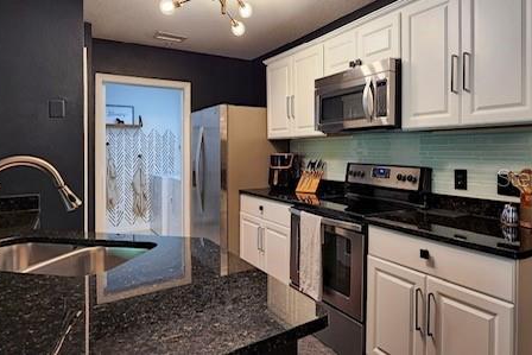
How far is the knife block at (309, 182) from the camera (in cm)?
328.7
